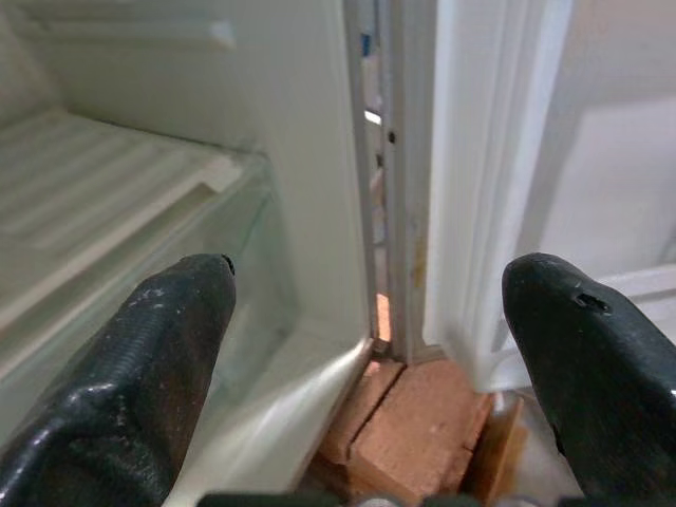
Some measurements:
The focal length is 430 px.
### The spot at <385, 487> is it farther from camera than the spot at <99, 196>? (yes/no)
Yes

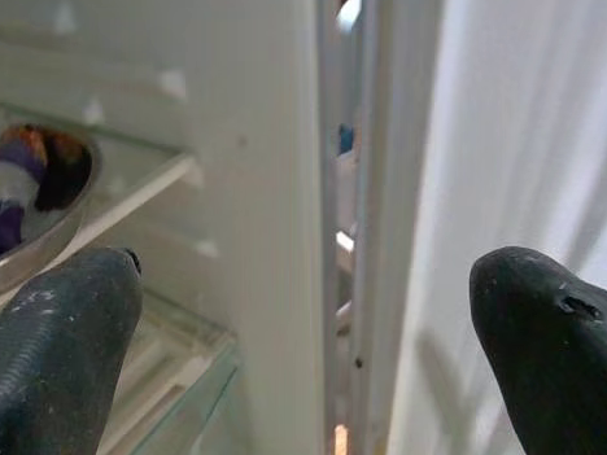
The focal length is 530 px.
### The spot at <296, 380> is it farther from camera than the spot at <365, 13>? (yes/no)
Yes

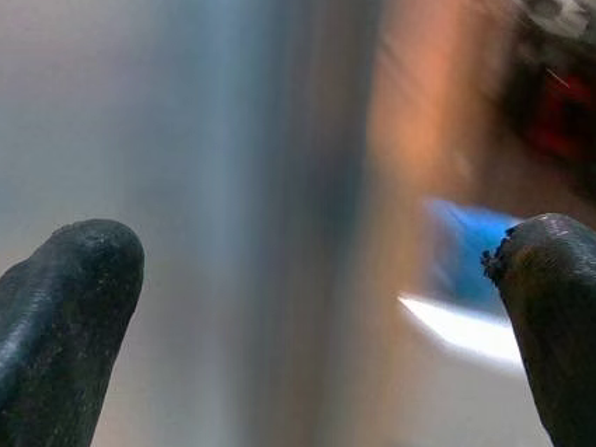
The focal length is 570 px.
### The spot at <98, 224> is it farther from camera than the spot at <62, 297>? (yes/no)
Yes

